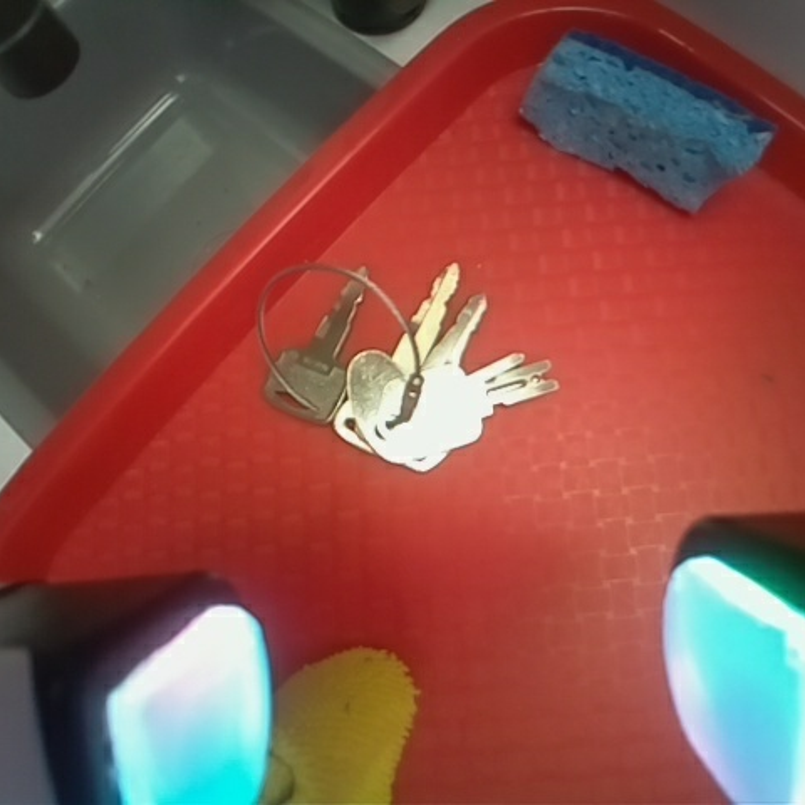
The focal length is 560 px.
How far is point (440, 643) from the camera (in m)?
0.145
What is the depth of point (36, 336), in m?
0.202
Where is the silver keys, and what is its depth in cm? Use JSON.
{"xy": [396, 379], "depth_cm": 15.3}
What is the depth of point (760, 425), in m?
0.154
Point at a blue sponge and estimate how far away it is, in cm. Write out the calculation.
Location: (644, 118)
Edge pixels: (537, 72), (744, 172)
Size in pixels = sqrt((744 - 537)^2 + (172 - 72)^2) = 230 px
True size ≈ 6.4 cm
Depth = focal length * true size / size in pixels = 560 * 6.4 / 230 = 15.6 cm
